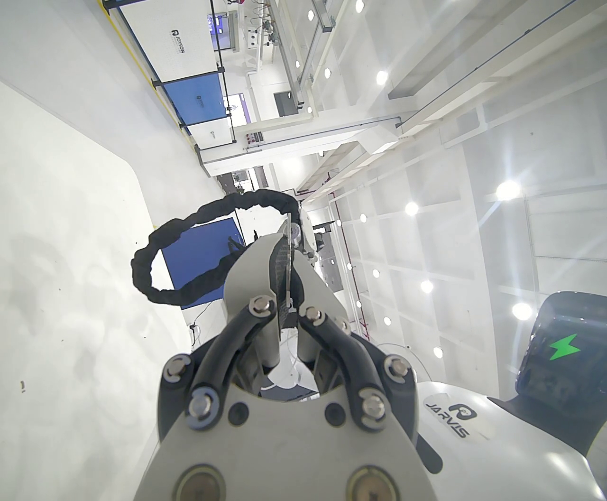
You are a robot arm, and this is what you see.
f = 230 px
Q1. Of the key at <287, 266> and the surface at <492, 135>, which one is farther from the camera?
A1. the surface at <492, 135>

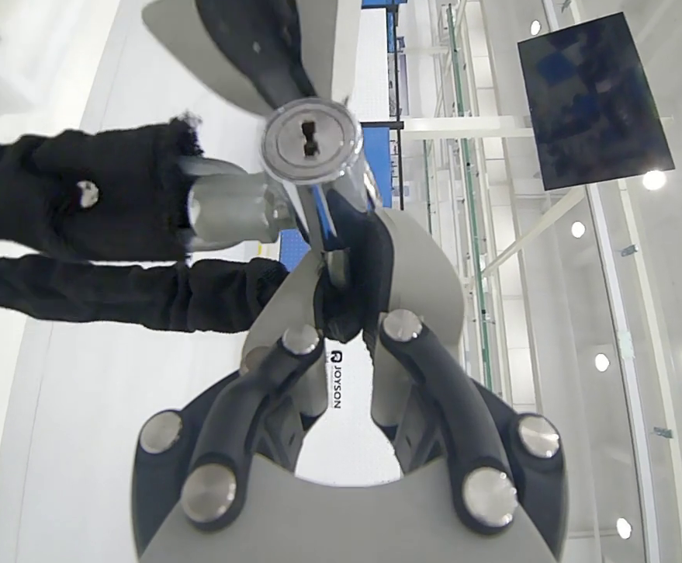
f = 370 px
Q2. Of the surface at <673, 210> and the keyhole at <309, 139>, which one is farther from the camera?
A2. the surface at <673, 210>

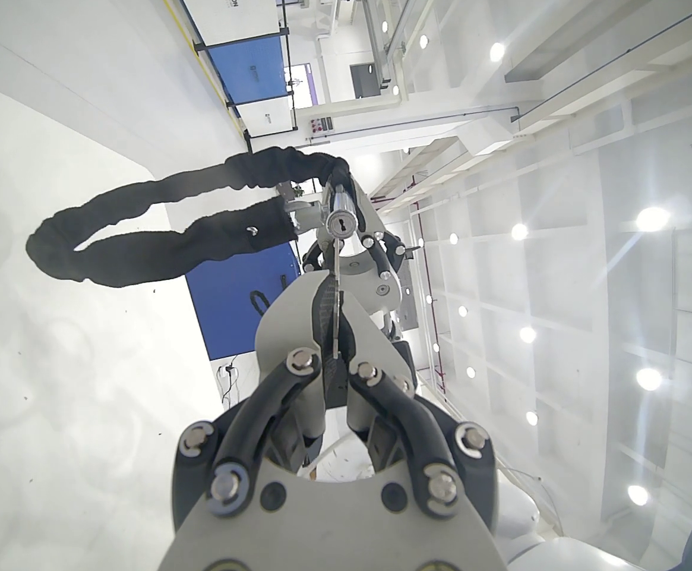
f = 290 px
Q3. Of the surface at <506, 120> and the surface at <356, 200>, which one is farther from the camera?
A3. the surface at <506, 120>

